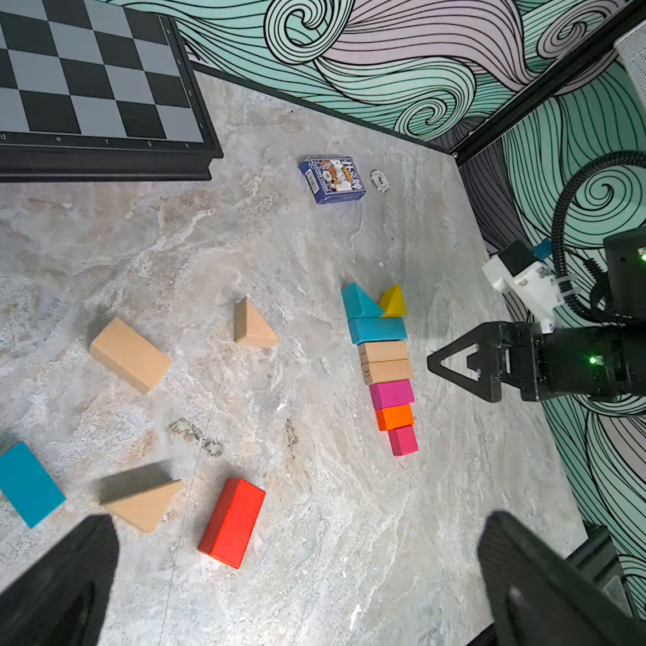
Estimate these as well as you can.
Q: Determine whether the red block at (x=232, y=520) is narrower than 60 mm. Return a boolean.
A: true
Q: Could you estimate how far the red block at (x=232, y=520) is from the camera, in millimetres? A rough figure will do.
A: 313 mm
